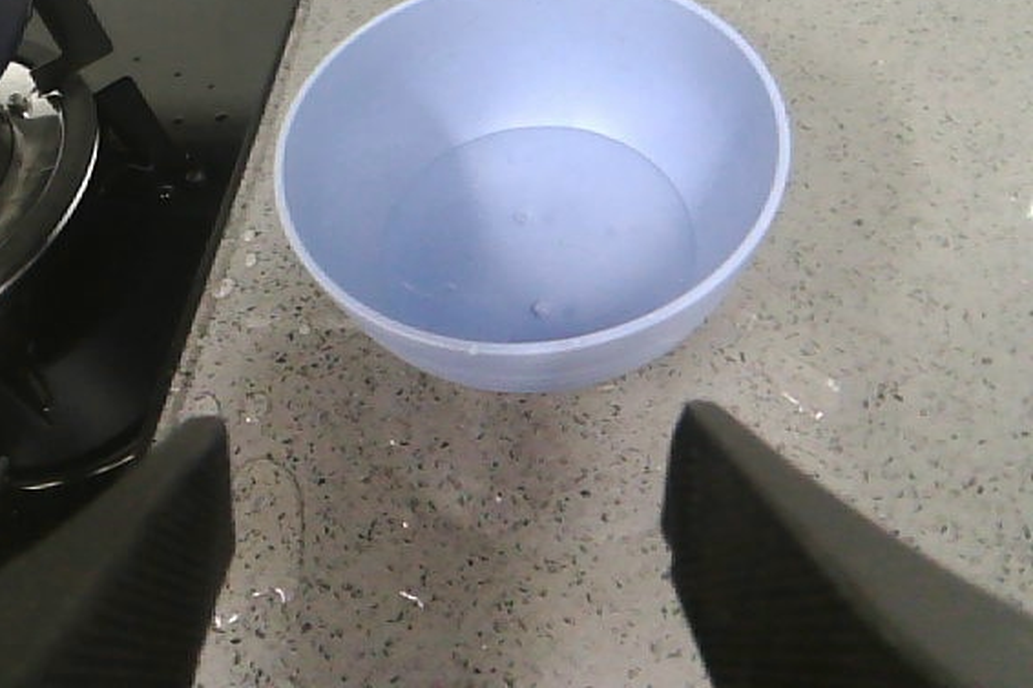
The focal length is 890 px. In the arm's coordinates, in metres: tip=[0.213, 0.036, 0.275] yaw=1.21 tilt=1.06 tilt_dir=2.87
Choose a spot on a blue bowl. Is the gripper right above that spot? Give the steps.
Blue bowl: at (532, 177)
Where the gripper would land: below the image
Gap right in the image ≈ 0.009 m
Gap up in the image ≈ 0.174 m
Image right, in the arm's axes = (cos(yaw), sin(yaw)) = (cos(1.21), sin(1.21)) = (0.353, 0.936)
Image up, in the arm's axes = (-sin(yaw), cos(yaw)) = (-0.936, 0.353)
Move = gap right × image right + gap up × image up = 0.009 × (0.353, 0.936) + 0.174 × (-0.936, 0.353) = (-0.160, 0.070) m
New position = tip + move = (0.213, 0.036) + (-0.160, 0.070) = (0.053, 0.106) m
Length of the move = √((-0.160)² + 0.070²) = 0.175 m
Lined up (within 0.02 m)? 0.175 ≥ 0.02, so no
